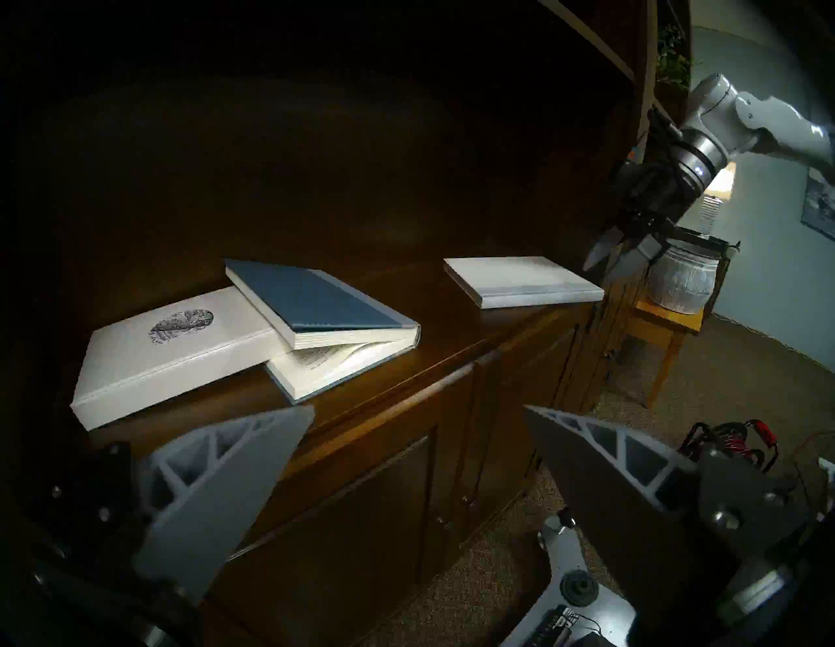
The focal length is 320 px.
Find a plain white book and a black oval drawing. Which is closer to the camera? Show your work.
Plain white book: at (160, 353), depth ≈ 28.1 cm
Black oval drawing: at (184, 322), depth ≈ 33.3 cm
Depths: 28.1 < 33.3
Closer to the camera: plain white book
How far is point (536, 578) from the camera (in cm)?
77.5
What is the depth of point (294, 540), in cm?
27.8
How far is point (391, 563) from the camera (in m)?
0.46
